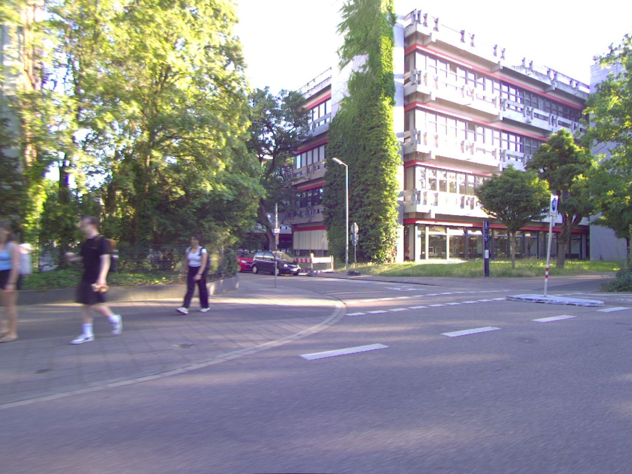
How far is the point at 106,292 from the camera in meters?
5.81

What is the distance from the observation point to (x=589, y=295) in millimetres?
12944

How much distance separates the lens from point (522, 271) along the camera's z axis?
20.9 metres

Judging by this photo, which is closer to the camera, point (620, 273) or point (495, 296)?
point (495, 296)

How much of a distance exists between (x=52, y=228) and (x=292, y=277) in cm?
1322

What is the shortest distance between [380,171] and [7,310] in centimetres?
2388

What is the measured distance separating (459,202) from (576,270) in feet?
33.5

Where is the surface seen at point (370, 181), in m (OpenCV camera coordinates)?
(3.77, -3.68, 27.15)

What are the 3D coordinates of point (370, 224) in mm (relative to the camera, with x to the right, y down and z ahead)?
(3825, -836, 27825)

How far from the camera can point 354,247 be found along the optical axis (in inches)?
1117

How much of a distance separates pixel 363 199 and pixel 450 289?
13.6 metres

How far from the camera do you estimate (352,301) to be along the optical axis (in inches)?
458

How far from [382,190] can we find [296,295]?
16.1 meters

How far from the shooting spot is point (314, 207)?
3924 cm

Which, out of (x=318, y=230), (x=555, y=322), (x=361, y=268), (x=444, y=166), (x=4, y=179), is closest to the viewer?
(x=555, y=322)

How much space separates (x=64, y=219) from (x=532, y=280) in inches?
727

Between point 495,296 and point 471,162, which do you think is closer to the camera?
point 495,296

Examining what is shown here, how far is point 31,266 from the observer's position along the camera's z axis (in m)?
5.92

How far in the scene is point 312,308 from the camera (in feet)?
33.7

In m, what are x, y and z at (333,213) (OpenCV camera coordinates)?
(1.39, -1.87, 31.60)

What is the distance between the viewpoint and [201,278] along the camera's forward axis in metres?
8.42

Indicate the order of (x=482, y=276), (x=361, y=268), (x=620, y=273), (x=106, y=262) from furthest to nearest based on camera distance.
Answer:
(x=361, y=268), (x=482, y=276), (x=620, y=273), (x=106, y=262)

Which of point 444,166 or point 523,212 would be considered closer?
point 523,212
